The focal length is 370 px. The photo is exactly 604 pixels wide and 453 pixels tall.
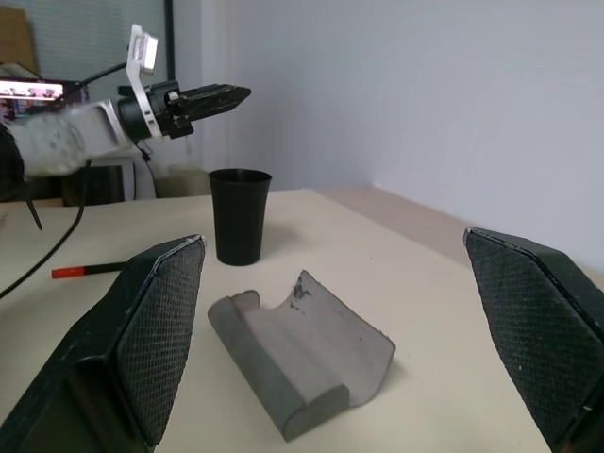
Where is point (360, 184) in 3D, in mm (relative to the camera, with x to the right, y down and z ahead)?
(160, -103, 979)

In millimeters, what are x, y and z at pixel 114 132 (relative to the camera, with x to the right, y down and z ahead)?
(-204, -100, 407)

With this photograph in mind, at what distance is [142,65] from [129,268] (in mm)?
391

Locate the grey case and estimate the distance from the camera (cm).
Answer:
[302, 355], 33.4 cm

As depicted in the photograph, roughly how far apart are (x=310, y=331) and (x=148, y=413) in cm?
31.2

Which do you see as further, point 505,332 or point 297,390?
point 297,390

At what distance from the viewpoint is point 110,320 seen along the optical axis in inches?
2.39

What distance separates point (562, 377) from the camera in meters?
0.064

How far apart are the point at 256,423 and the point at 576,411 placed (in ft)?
0.800

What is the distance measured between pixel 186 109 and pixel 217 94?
4.0cm

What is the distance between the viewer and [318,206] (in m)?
0.766

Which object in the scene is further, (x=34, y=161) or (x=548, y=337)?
(x=34, y=161)

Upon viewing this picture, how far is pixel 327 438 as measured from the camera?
257mm

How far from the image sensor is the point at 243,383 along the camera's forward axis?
29.9cm

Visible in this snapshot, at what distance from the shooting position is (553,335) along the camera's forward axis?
66mm

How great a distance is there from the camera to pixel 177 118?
0.426m

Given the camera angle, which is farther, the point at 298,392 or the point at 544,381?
the point at 298,392

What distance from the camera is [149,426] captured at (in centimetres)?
6.5
